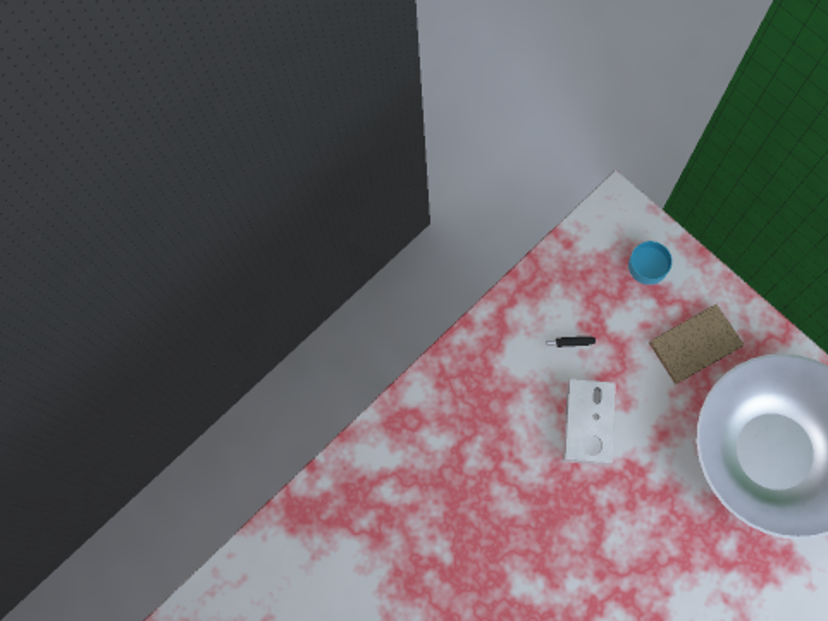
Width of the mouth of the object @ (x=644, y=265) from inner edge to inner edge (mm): 42 millimetres
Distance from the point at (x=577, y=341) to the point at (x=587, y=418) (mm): 86 millimetres
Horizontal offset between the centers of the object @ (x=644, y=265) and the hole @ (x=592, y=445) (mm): 212 millimetres
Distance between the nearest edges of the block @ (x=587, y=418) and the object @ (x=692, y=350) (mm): 59 millimetres
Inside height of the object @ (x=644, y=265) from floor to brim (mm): 15 millimetres
